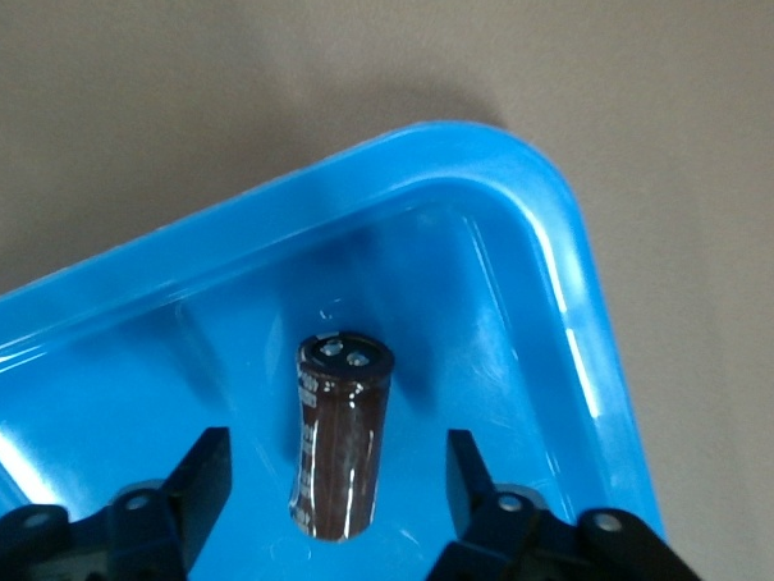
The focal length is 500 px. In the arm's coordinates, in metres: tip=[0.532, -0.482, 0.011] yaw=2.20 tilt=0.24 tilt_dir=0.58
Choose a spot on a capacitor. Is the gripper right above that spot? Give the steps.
Capacitor: pixel (338, 434)
Where the gripper would land: (337, 466)
Gap right in the picture ≈ 0.002 m
Gap up in the picture ≈ 0.022 m
Picture right, in the arm's axes = (cos(yaw), sin(yaw)) = (cos(2.20), sin(2.20)) = (-0.589, 0.808)
Picture up, in the arm's axes = (-sin(yaw), cos(yaw)) = (-0.808, -0.589)
Move = gap right × picture right + gap up × picture up = 0.002 × (-0.589, 0.808) + 0.022 × (-0.808, -0.589) = (-0.019, -0.011) m
New position = tip + move = (0.532, -0.482) + (-0.019, -0.011) = (0.513, -0.493) m
Distance to move = √((-0.019)² + (-0.011)²) = 0.022 m
Lined up (within 0.02 m)? 0.022 ≥ 0.02, so no
